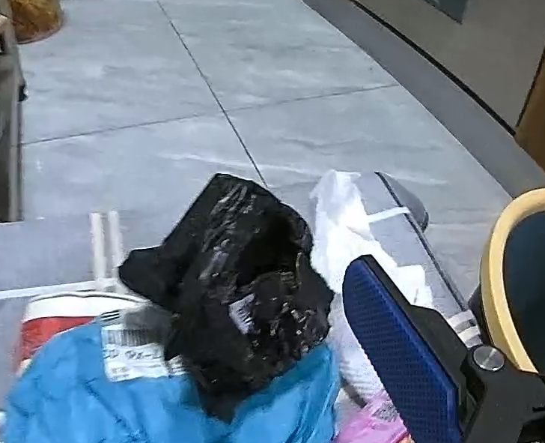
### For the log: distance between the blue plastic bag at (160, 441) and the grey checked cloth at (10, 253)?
204 mm

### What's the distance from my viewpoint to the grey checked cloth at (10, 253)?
323 mm

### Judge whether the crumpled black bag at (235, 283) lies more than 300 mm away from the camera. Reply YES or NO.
NO

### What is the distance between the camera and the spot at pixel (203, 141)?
807 mm

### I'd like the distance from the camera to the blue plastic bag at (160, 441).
217 mm

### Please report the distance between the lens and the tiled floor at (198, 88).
923 mm

